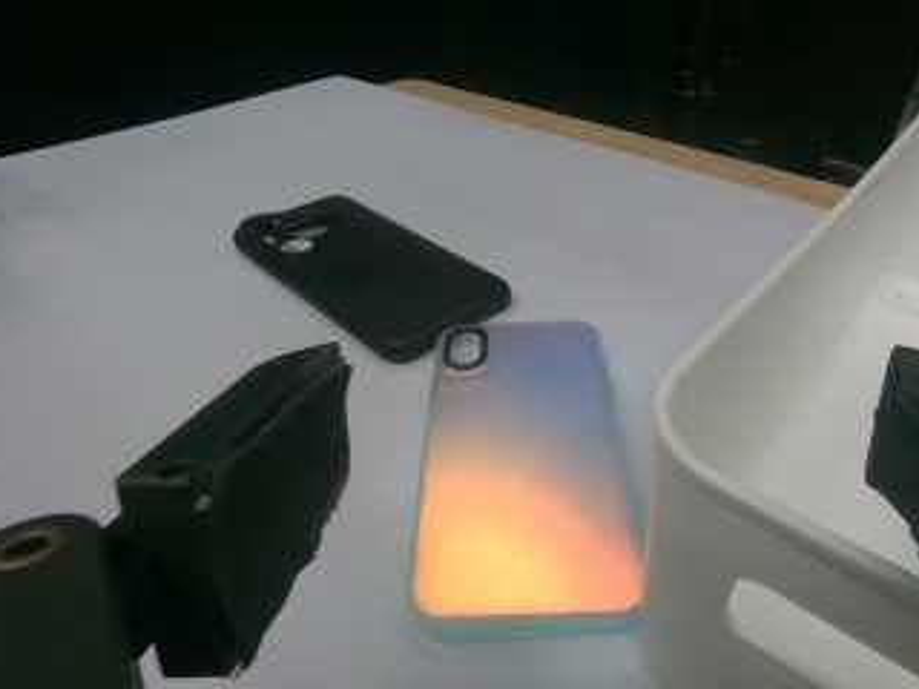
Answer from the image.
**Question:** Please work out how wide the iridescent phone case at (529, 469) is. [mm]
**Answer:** Approx. 73 millimeters

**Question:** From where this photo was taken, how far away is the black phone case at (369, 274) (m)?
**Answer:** Approx. 0.323 meters

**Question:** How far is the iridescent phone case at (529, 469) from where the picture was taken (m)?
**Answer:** Approx. 0.230 meters

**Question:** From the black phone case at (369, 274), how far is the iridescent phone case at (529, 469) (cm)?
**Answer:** Approx. 15.0 centimeters

